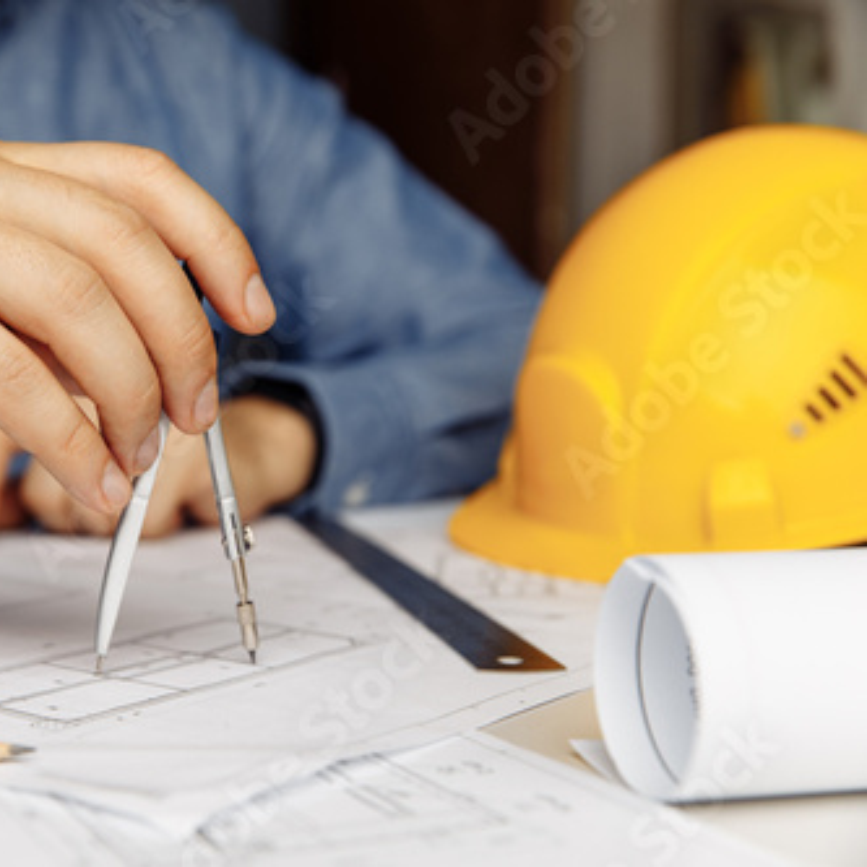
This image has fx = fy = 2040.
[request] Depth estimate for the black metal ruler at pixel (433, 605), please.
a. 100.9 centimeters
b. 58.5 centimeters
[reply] b
